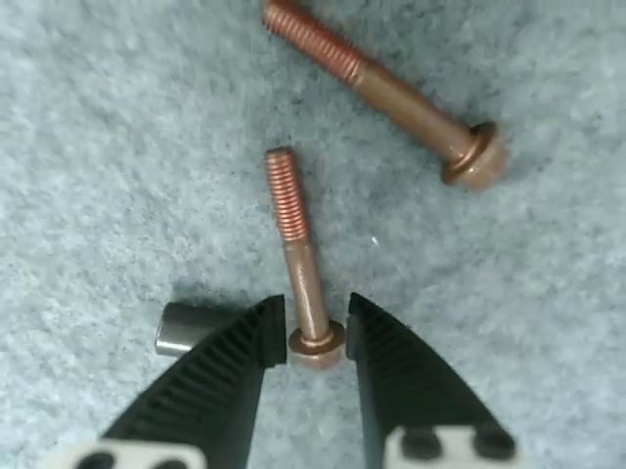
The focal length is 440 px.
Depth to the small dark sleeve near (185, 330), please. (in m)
0.144 metres.
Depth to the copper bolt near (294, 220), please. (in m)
0.133 metres.
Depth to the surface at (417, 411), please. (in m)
0.083 metres.
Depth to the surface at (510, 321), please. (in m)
0.162 metres.
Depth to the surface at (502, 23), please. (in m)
0.119 metres.
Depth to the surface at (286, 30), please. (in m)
0.112 metres.
